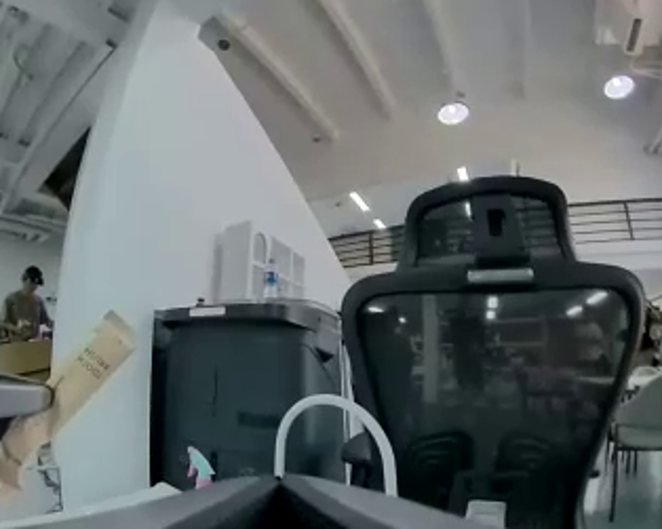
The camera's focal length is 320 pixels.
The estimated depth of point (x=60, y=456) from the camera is 0.635 meters.
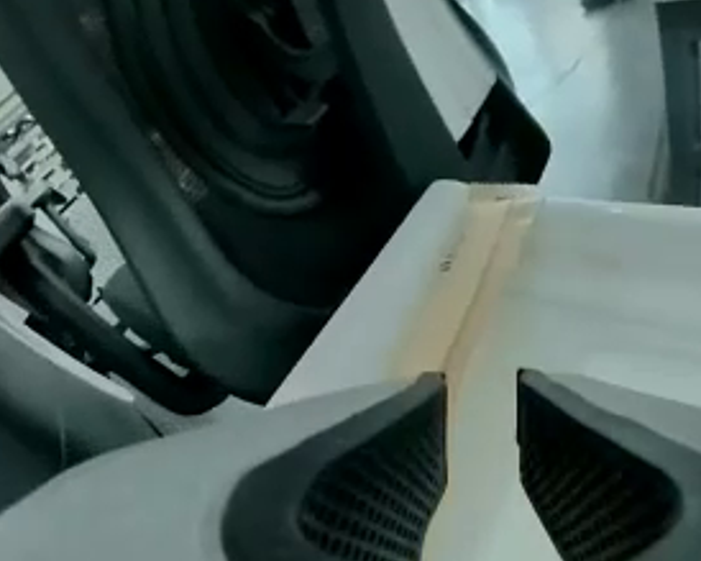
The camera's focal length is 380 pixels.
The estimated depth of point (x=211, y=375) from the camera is 0.257 meters.
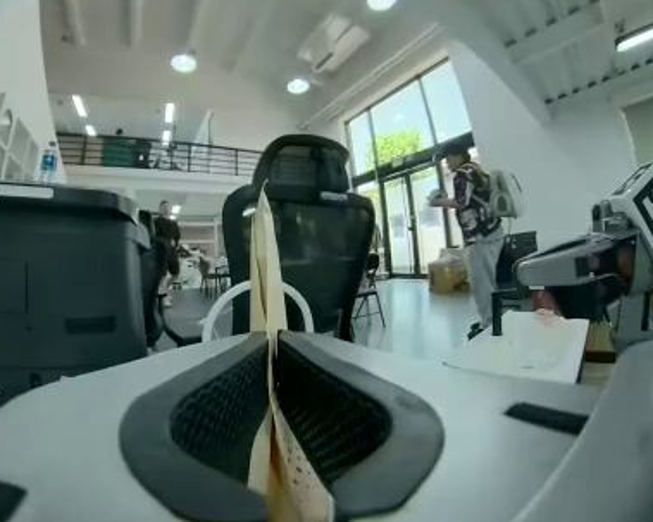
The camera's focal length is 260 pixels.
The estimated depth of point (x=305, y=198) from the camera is 0.609 meters.
